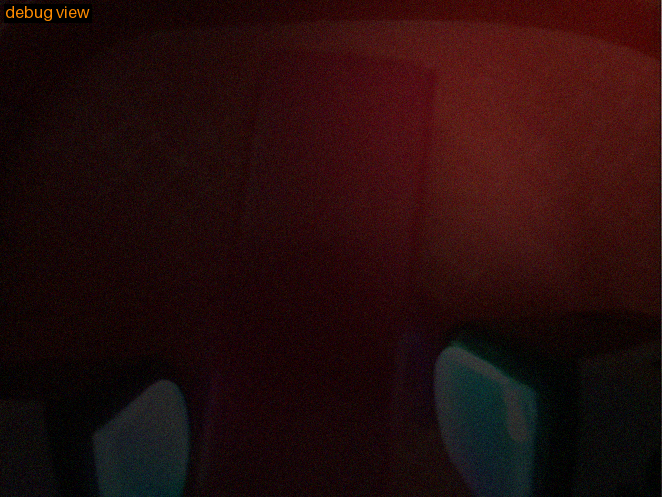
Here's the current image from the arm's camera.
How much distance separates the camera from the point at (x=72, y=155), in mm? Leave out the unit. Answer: 74
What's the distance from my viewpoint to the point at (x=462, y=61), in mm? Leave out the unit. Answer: 73
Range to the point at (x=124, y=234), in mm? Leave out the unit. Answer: 73
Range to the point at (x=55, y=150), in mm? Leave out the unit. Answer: 74
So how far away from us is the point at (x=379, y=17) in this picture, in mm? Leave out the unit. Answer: 73
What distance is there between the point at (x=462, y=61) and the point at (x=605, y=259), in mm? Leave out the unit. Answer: 54
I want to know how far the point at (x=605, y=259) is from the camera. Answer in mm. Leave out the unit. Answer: 71
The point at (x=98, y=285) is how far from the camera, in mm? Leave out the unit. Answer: 73
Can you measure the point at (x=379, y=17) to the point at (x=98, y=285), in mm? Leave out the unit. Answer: 86
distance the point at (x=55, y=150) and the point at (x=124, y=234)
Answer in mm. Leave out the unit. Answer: 27
